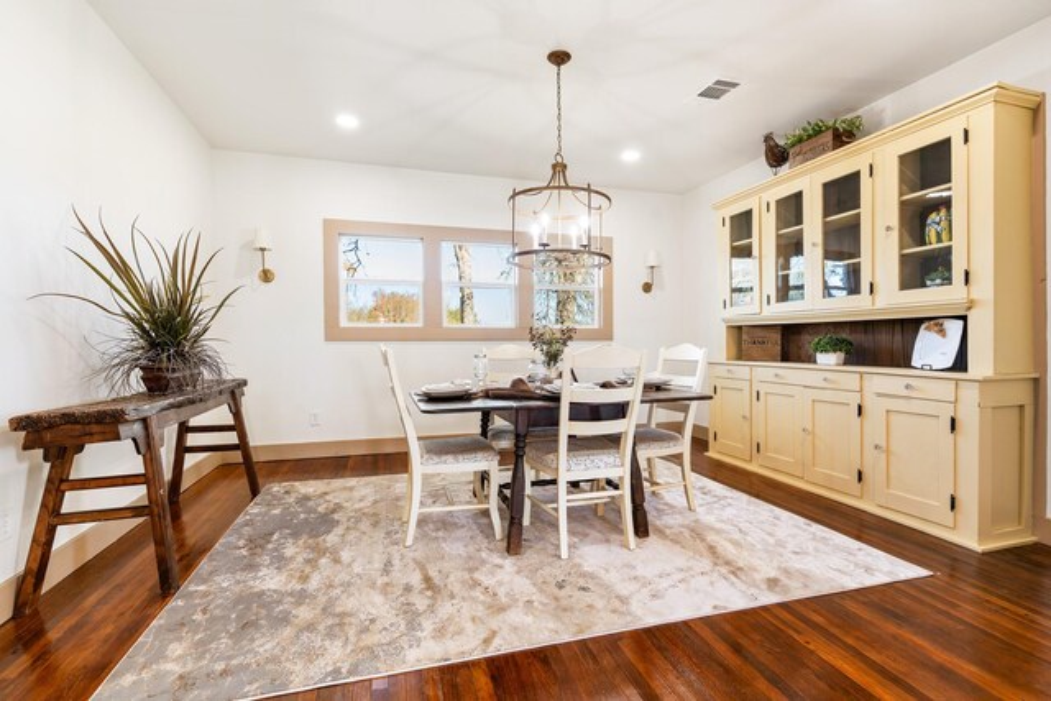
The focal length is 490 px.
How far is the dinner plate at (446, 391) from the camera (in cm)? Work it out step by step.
Edge pixels: (419, 392), (473, 390)
Real size ≈ 28.7 cm
Size in pixels = √((473 − 419)² + (392 − 390)²) = 54 px
Depth = focal length × real size ÷ size in pixels = 490 × 28.7 ÷ 54 = 260.4 cm
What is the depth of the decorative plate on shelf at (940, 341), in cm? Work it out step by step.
Edge pixels: (913, 343), (961, 343)
Real size ≈ 28.3 cm
Size in pixels = 961 − 913 = 48 px
Depth = focal length × real size ÷ size in pixels = 490 × 28.3 ÷ 48 = 288.9 cm
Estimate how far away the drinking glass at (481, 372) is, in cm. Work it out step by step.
Edge pixels: (482, 351), (481, 388)
Real size ≈ 23.5 cm
Size in pixels = √((482 − 481)² + (388 − 351)²) = 37 px
Depth = focal length × real size ÷ size in pixels = 490 × 23.5 ÷ 37 = 311.2 cm
